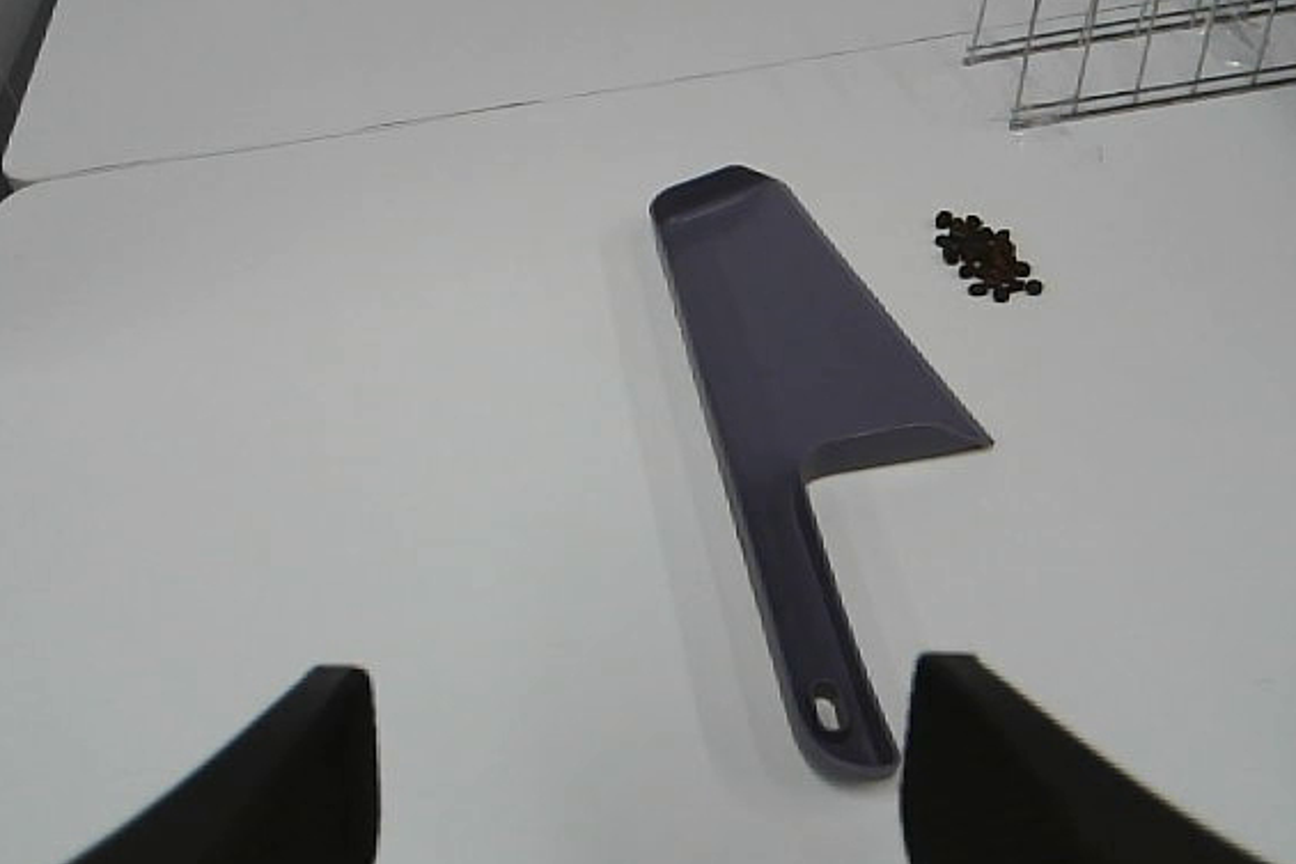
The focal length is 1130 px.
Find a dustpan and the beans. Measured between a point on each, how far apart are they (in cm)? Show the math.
Dustpan: pixel (810, 381), depth ≈ 49.6 cm
Beans: pixel (987, 260), depth ≈ 54.7 cm
Gap in the image plane ≈ 11.1 cm
Depth gap = 54.7 - 49.6 = 5.1 cm
Total distance = √(gap in the image plane² + depth gap²) = √(11.1² + 5.1²) = 12.2 cm
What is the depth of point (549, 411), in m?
0.502
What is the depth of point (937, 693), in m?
0.109
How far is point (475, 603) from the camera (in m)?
0.434
